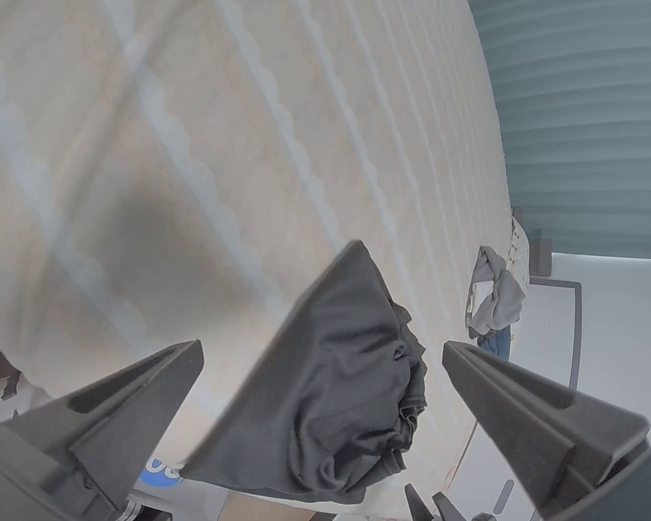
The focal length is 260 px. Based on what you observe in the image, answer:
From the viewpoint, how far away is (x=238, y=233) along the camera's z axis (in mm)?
155

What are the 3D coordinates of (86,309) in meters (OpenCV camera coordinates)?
(-0.114, 0.028, 0.099)

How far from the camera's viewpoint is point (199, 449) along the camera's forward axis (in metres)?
0.151

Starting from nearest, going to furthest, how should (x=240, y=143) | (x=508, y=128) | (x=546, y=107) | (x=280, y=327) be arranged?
(x=240, y=143) < (x=280, y=327) < (x=546, y=107) < (x=508, y=128)

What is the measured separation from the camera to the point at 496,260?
2.100 feet

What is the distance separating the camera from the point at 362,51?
0.716 feet

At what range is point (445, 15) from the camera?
0.424m

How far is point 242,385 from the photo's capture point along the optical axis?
0.563ft

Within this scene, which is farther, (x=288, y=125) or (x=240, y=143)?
(x=288, y=125)

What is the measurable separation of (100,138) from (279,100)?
4.68 inches

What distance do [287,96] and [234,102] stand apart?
46 mm

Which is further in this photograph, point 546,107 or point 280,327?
point 546,107

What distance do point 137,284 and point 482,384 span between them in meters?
0.151

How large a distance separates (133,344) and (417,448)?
61.0 centimetres

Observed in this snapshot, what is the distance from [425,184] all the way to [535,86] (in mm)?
1361

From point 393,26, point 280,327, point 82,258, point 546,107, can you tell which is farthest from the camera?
point 546,107

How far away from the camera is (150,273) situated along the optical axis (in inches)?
4.74

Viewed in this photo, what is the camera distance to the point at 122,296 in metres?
0.111

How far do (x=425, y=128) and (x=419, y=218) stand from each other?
0.134 meters

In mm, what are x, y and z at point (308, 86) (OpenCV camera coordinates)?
(-13, -136, 178)

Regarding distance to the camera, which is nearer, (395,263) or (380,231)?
(380,231)

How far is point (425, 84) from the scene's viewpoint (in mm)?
333

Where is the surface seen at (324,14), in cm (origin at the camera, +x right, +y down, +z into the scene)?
(0.1, -22.2, 17.6)
